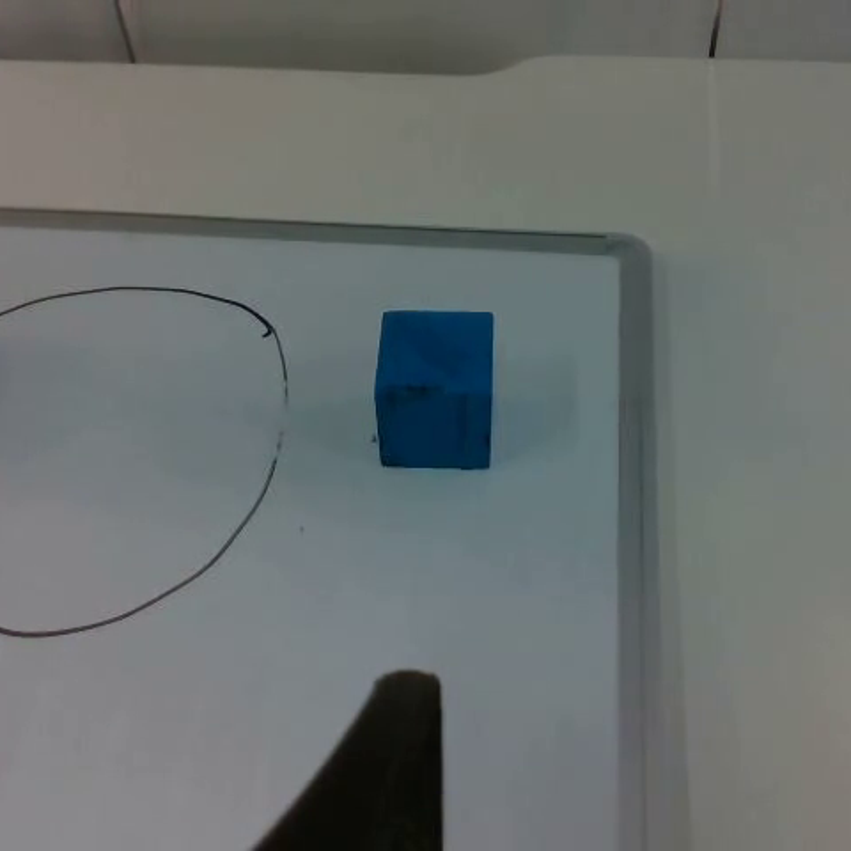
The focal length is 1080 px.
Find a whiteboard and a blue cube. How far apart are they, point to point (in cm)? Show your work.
Whiteboard: pixel (101, 429), depth ≈ 49.3 cm
Blue cube: pixel (437, 355), depth ≈ 45.0 cm
Offset across the image ≈ 15.7 cm
Depth offset = 49.3 - 45.0 = 4.3 cm
Straight-line distance = √(offset across the image² + depth offset²) = √(15.7² + 4.3²) = 16.3 cm
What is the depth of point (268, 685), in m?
0.41
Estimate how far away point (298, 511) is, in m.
0.46
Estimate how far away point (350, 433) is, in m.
0.49
